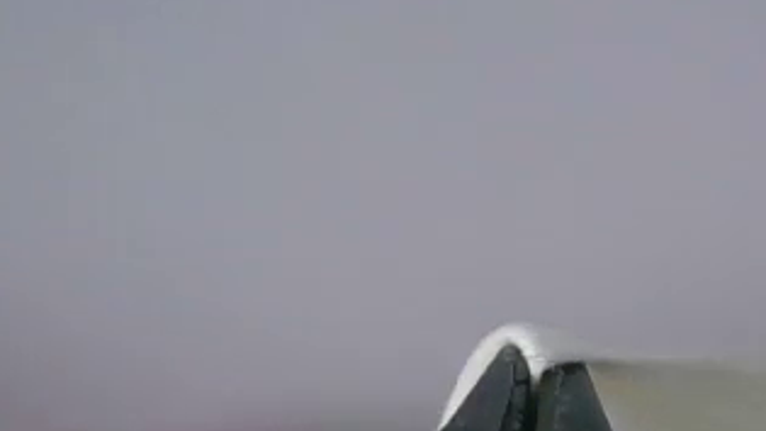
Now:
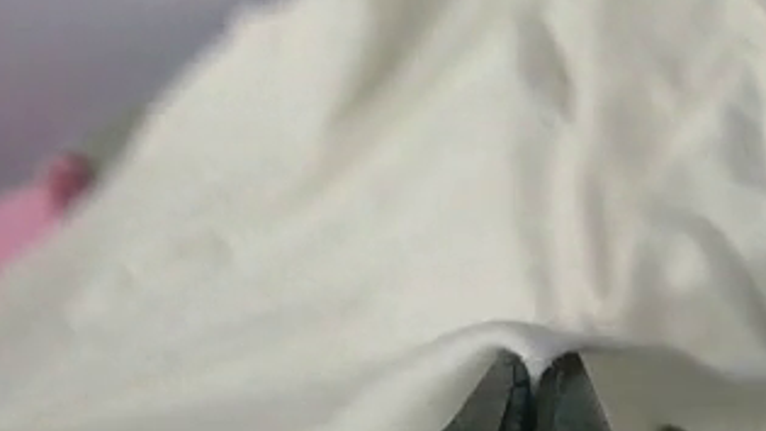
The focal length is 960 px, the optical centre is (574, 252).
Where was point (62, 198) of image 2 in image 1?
out of view
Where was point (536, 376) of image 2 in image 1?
on the gripper
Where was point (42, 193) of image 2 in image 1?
out of view
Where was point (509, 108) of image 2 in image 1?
out of view
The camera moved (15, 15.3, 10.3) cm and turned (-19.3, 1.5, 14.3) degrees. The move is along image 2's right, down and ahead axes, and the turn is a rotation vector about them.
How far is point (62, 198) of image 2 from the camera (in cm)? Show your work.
In image 1: out of view, so can't triangulate
Estimated depth ≈ 74.0 cm
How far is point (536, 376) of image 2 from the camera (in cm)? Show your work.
In image 1: it moves with the camera, so can't triangulate
Estimated depth ≈ 13.2 cm
